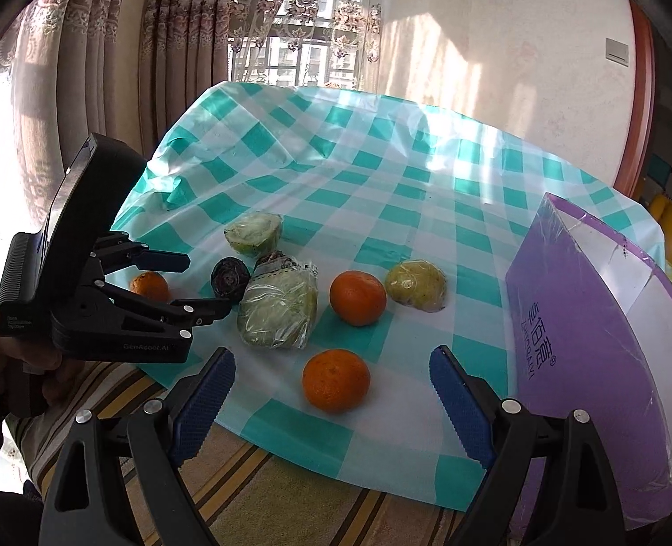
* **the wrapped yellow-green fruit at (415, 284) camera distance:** 0.233 metres
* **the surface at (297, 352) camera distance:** 0.194 metres
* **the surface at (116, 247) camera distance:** 0.160 metres
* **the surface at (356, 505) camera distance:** 0.102 metres
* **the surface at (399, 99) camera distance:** 0.563 metres
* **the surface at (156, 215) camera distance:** 0.313 metres
